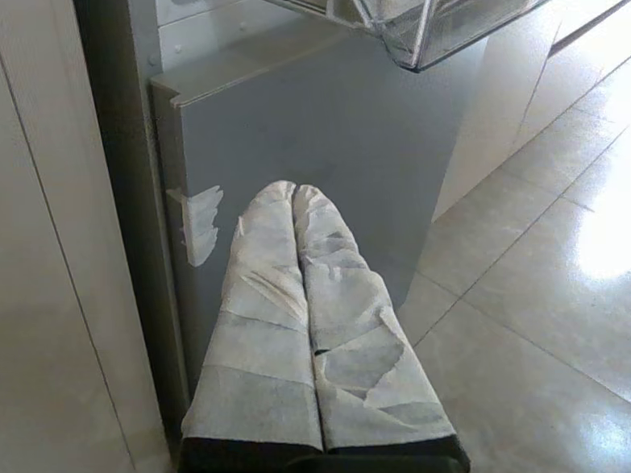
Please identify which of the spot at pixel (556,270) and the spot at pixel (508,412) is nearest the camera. the spot at pixel (508,412)
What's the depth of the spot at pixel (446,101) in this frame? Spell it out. ninety-two centimetres
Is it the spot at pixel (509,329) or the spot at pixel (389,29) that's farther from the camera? the spot at pixel (509,329)
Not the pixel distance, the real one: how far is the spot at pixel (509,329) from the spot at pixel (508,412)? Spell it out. twenty-four centimetres
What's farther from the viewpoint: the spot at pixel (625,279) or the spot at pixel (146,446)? the spot at pixel (625,279)
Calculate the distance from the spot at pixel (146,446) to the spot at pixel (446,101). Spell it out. seventy-seven centimetres
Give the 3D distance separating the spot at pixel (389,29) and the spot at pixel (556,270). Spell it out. one hundred thirty-eight centimetres
